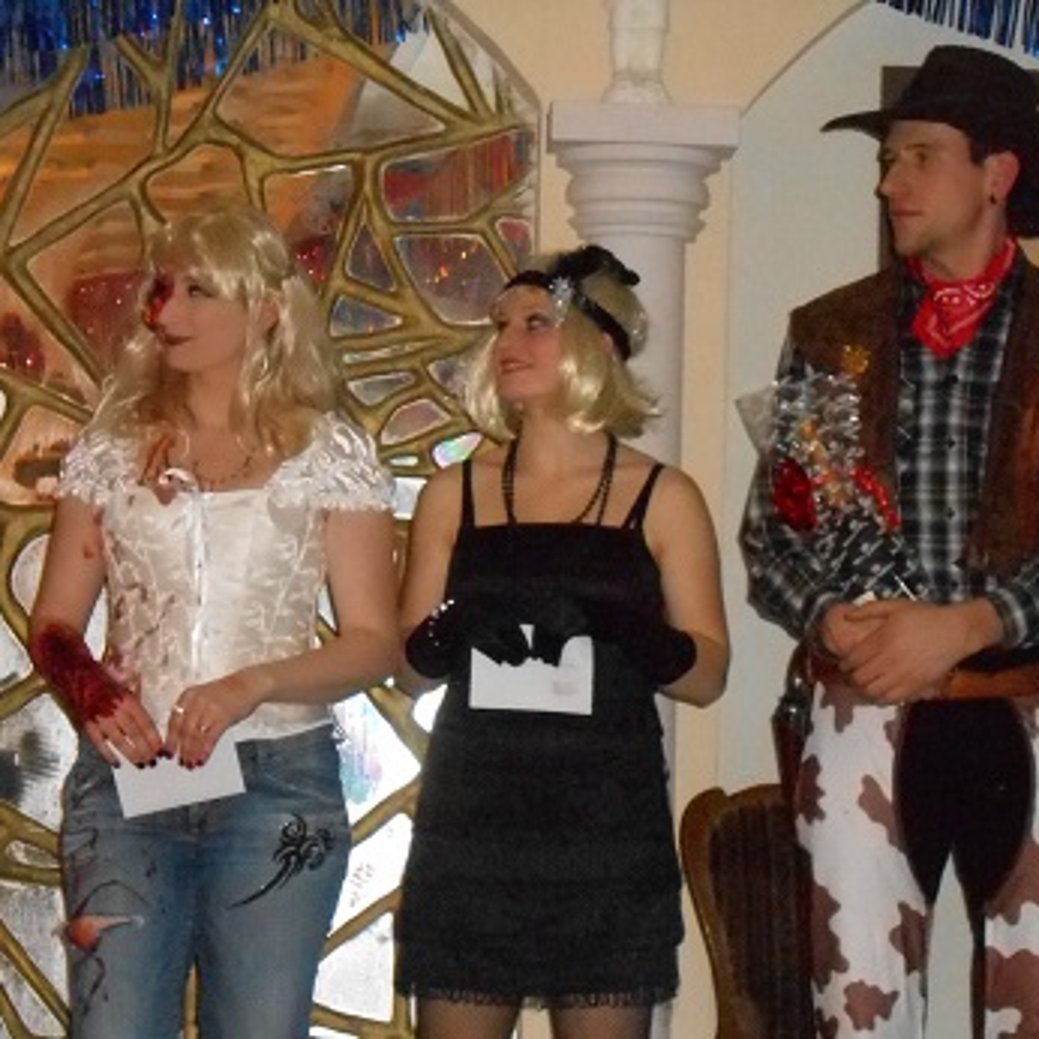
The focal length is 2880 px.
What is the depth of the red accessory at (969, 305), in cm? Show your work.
Edges: (1014, 240), (934, 356)
Physical span ≈ 18.2 cm
Span in the image = sqrt((1014 - 934)^2 + (356 - 240)^2) = 141 px
Depth = focal length * physical span / span in the image = 2880 * 18.2 / 141 = 371.7 cm
